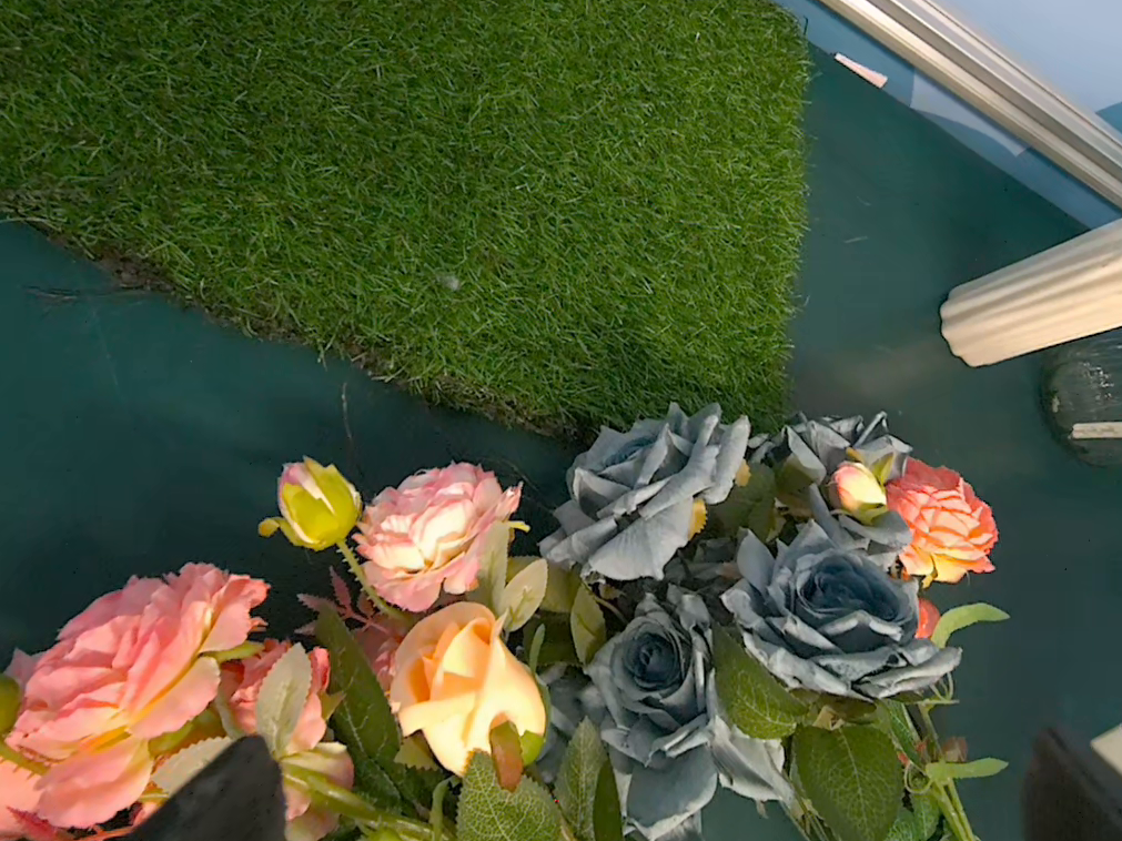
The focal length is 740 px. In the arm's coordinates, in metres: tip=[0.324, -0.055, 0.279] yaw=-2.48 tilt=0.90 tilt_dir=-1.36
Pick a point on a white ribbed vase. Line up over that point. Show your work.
White ribbed vase: at (1121, 274)
Spot straight below the gripper: (368, 641)
Offset right in the image: about 0.380 m
Offset up in the image: about 0.173 m
Image right, in the arm's axes = (cos(yaw), sin(yaw)) = (cos(-2.48), sin(-2.48)) = (-0.789, -0.614)
Image up, in the arm's axes = (-sin(yaw), cos(yaw)) = (0.614, -0.789)
Move = offset right * image right + offset up * image up = 0.380 * (-0.789, -0.614) + 0.173 * (0.614, -0.789) = (-0.194, -0.370) m
Target = tip + move = (0.324, -0.055) + (-0.194, -0.370) = (0.130, -0.425) m
Distance to move = sqrt((-0.194)^2 + (-0.370)^2) = 0.418 m
Lined up before moving (within 0.02 m)? 0.418 >= 0.02, so no
